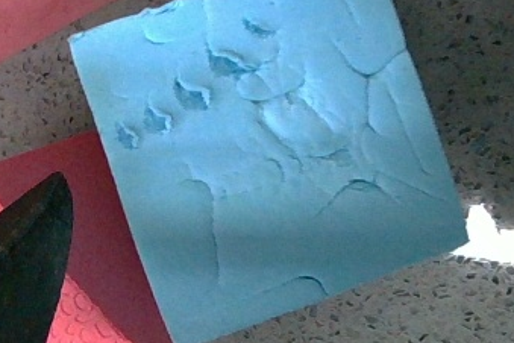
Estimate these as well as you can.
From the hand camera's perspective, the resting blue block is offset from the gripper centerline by 1.3 cm up.
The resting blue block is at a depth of 10.6 cm.
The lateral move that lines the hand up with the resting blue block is 0.9 cm to the left.
